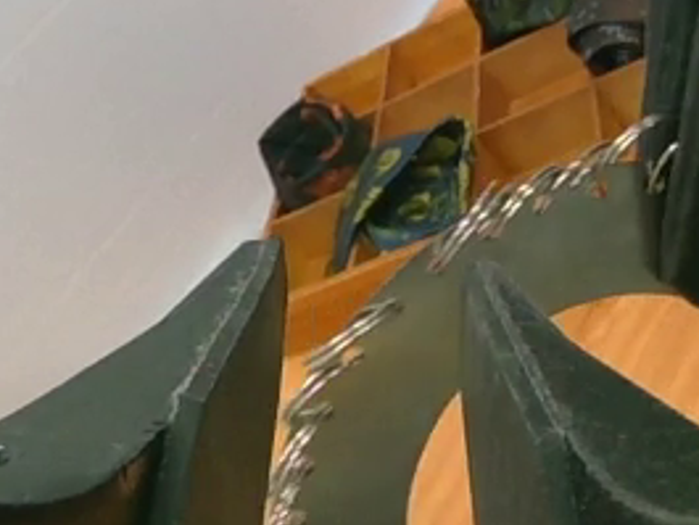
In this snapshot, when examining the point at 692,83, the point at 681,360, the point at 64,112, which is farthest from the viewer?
the point at 64,112

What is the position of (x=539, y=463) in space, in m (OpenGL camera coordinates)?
(0.015, -0.016, -0.084)

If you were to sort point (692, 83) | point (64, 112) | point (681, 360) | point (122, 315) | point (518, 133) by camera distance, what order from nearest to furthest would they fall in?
point (692, 83), point (681, 360), point (518, 133), point (64, 112), point (122, 315)

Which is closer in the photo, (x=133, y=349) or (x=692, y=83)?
(x=133, y=349)

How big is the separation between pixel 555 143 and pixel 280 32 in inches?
11.84

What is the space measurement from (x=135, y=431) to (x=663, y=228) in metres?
0.136

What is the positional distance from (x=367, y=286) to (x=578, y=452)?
0.570 meters

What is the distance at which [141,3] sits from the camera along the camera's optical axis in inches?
30.62

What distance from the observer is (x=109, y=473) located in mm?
70

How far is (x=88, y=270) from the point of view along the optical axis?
781 millimetres

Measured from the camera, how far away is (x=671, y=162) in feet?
0.621

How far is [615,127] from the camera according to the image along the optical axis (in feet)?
2.069

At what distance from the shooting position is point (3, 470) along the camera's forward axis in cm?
7.1

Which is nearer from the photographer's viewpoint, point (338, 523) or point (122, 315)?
point (338, 523)

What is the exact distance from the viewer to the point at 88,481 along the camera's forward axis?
0.068 m

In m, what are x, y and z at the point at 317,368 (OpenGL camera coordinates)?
(-0.006, -0.018, -0.186)

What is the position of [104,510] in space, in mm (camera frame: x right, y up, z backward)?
(-15, -15, -64)

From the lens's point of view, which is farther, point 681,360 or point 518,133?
point 518,133

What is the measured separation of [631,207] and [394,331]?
0.050m

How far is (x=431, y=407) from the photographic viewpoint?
0.194 m

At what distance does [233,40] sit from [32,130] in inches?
7.21

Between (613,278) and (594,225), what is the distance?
1.2 cm

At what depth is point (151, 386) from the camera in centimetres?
9.4
